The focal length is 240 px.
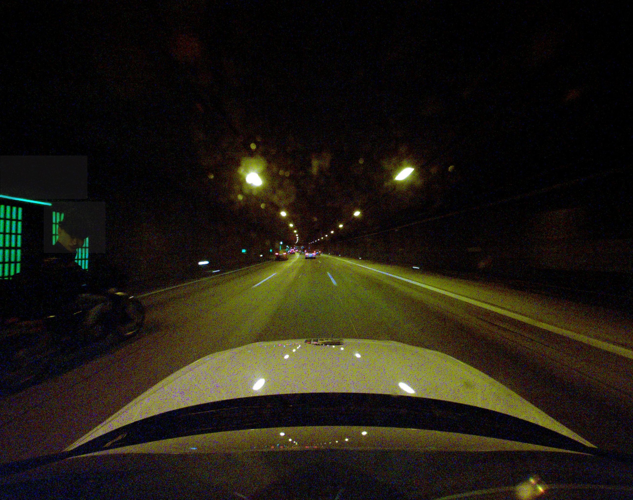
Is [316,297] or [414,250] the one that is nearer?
[316,297]

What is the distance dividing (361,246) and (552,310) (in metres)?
34.3

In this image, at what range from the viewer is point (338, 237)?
64.6 metres

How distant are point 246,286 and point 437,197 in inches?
508

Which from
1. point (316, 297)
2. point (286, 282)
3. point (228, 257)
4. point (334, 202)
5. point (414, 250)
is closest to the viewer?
point (316, 297)

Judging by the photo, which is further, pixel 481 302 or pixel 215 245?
pixel 215 245

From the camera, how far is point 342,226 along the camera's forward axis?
34.4 meters

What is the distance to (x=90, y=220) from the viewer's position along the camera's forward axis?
8.16 meters

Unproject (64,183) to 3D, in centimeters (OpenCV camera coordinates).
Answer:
(-736, -185, 680)

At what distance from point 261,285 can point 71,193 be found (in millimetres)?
6801

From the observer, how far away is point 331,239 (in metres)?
79.8

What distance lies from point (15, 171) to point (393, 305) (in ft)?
34.0

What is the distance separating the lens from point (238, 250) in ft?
80.1

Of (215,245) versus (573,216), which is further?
(215,245)

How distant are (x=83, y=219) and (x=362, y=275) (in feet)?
39.3

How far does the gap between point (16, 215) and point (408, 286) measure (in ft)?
39.3

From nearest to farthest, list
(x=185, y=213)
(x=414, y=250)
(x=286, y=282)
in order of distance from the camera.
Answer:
(x=286, y=282)
(x=185, y=213)
(x=414, y=250)

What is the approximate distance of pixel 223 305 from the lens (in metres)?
6.58

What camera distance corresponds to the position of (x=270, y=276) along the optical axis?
44.5 ft

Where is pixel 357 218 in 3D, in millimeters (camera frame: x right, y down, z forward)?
(3805, -3145, 24945)

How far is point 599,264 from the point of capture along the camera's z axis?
6900 millimetres

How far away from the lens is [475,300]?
265 inches

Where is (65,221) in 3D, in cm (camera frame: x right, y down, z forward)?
(-806, -84, 747)
